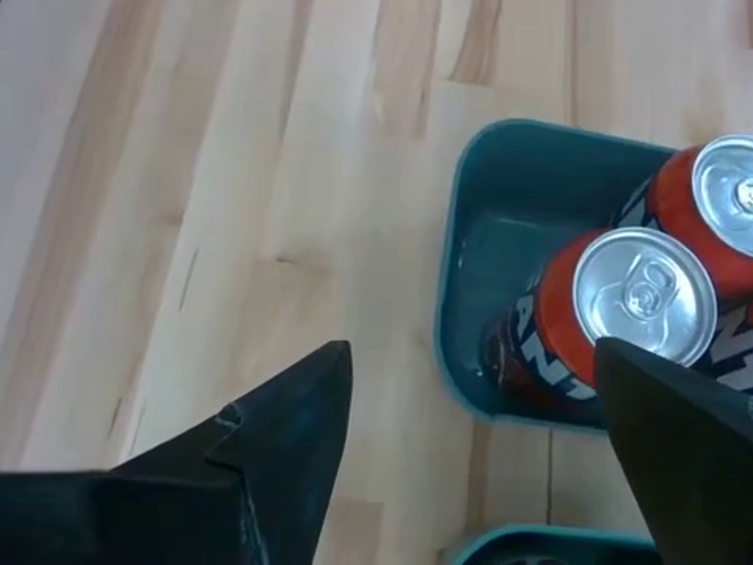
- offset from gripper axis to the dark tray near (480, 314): 1 cm to the right; 7 cm down
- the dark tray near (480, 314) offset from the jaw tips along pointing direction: 17 cm
